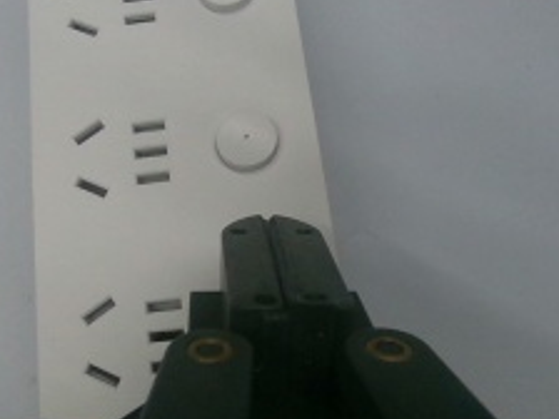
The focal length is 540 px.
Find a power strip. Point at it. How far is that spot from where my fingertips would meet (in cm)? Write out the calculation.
Where the fingertips would meet: pixel (251, 258), depth ≈ 11.2 cm
Power strip: pixel (178, 145), depth ≈ 12.5 cm
Forward = object depth - fingertip depth = 12.5 - 11.2 = 1.3 cm
Right of the fingertips ≈ -1.6 cm
Down from the fingertips ≈ -2.5 cm
Total distance = √(forward² + right² + down²) = √(1.3² + (-1.6)² + (-2.5)²) = 3.2 cm
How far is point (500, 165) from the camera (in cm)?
15.3
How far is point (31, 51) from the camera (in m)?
0.133
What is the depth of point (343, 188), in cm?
15.3
